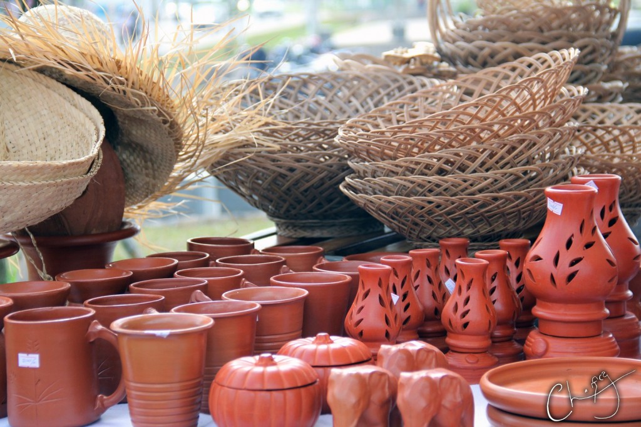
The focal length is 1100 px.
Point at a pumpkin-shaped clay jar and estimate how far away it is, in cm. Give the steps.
Pixel: (327, 356)
Opposite edges: (278, 353), (371, 358)
Span in pixels = sqrt((371 - 278)^2 + (358 - 353)^2) = 93 px
Real span ≈ 10.2 cm
Depth = focal length * real span / span in pixels = 1100 * 10.2 / 93 = 120.6 cm
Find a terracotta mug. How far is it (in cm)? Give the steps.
Pixel: (223, 336)
Opposite edges: (205, 412), (233, 301)
Span in pixels = sqrt((233 - 205)^2 + (412 - 301)^2) = 114 px
Real span ≈ 13.0 cm
Depth = focal length * real span / span in pixels = 1100 * 13.0 / 114 = 125.4 cm
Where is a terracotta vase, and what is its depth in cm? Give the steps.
Pixel: (569, 277)
Opposite edges: (569, 356), (571, 184)
Span in pixels = sqrt((571 - 569)^2 + (356 - 184)^2) = 172 px
Real span ≈ 20.5 cm
Depth = focal length * real span / span in pixels = 1100 * 20.5 / 172 = 131.1 cm
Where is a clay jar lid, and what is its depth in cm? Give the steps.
Pixel: (266, 373)
Opposite edges: (216, 374), (315, 372)
Span in pixels = sqrt((315 - 216)^2 + (374 - 372)^2) = 99 px
Real span ≈ 10.3 cm
Depth = focal length * real span / span in pixels = 1100 * 10.3 / 99 = 114.4 cm
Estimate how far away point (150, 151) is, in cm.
172.7
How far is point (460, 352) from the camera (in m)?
1.356
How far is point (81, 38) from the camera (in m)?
1.542
